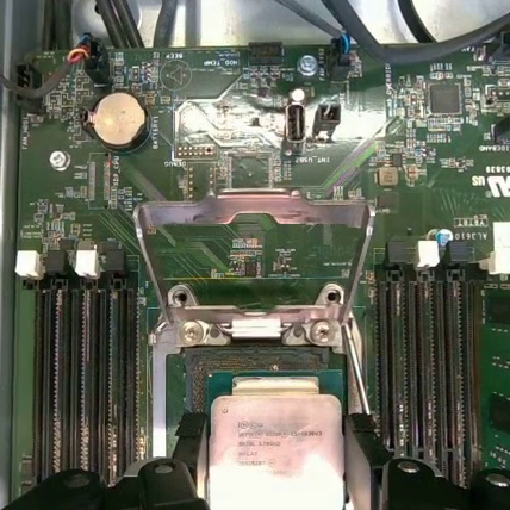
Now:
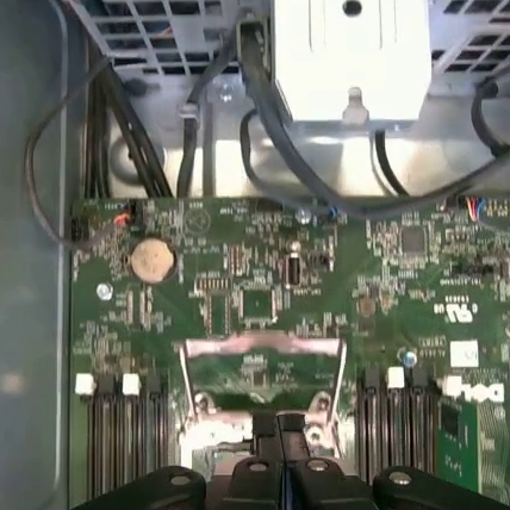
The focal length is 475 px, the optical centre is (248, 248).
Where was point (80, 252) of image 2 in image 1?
[31, 114]
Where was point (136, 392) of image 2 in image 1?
[94, 274]
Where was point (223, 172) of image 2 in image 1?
[208, 30]
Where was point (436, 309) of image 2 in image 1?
[475, 181]
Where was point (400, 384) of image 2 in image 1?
[434, 262]
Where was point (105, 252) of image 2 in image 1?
[62, 113]
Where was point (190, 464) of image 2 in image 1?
[163, 374]
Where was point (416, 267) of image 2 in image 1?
[449, 130]
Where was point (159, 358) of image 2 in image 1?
[127, 243]
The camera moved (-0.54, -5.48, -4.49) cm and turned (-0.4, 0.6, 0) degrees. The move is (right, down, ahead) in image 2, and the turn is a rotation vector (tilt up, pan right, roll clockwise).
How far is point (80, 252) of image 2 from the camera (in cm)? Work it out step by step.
In image 1: (31, 114)
Lens distortion: small
With the camera's turn undone = (31, 114) rotated by (0.4, -0.6, 0) degrees = (25, 110)
Parallax in y = 110 - 252 = -142 px
Pixels from centre = 110 - 248 = -138 px
Depth = (focal length · move down - pixels from centre · move ahead) / parallax = (475 · (-5.48) - (-138) · (-4.49)) / (-142) = (-2603 - 619.62) / (-142) = -3222.62 / (-142) = 22.7 cm
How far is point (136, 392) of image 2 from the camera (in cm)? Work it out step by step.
In image 1: (94, 274)
Lens distortion: small
With the camera's turn undone = (94, 274) rotated by (0.4, -0.6, 0) degrees = (89, 271)
Parallax in y = 271 - 392 = -121 px
Pixels from centre = 271 - 248 = 23 px
Depth = (focal length · move down - pixels from centre · move ahead) / parallax = (475 · (-5.48) - 23 · (-4.49)) / (-121) = (-2603 - (-103.27)) / (-121) = -2499.73 / (-121) = 20.7 cm
